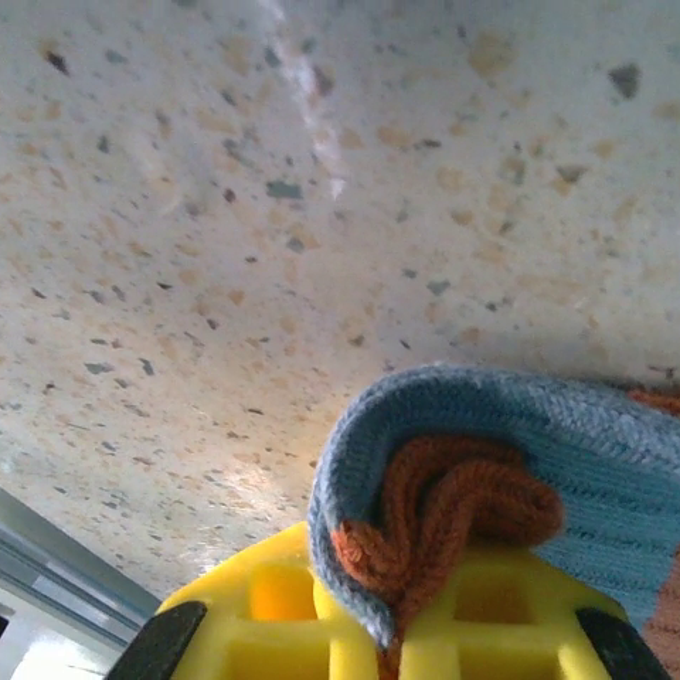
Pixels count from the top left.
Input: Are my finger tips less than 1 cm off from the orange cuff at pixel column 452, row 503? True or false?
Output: false
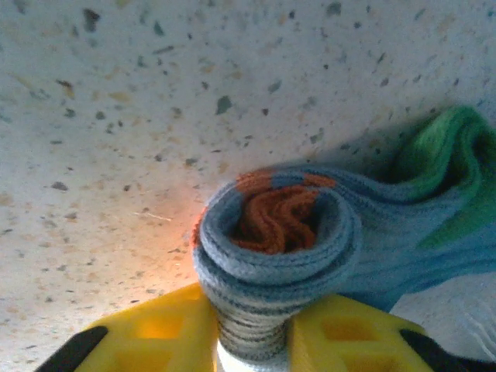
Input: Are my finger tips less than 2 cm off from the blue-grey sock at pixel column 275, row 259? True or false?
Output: false
